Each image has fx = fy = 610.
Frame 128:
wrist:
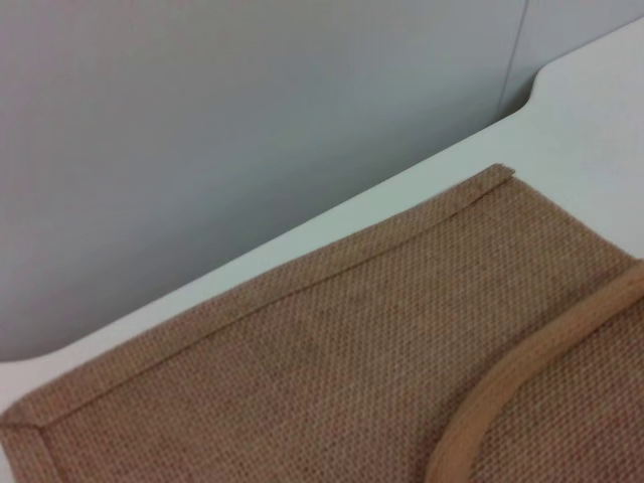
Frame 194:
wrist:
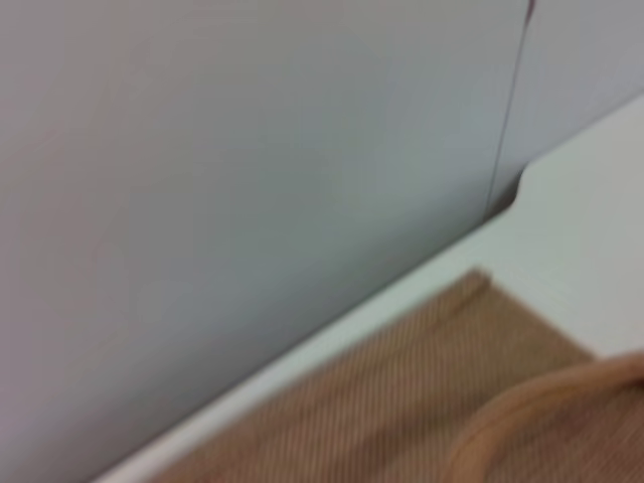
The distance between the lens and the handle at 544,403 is 299 millimetres.
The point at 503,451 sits 282 millimetres from the camera.
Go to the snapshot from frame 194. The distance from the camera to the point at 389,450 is 284 millimetres.
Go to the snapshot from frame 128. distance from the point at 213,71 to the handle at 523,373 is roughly 185 millimetres
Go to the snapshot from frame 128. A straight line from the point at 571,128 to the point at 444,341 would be 185 millimetres long.
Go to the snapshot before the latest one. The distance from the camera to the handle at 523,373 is 247 millimetres.
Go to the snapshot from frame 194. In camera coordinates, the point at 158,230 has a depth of 283 millimetres.
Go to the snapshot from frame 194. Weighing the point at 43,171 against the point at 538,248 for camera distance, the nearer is the point at 43,171.
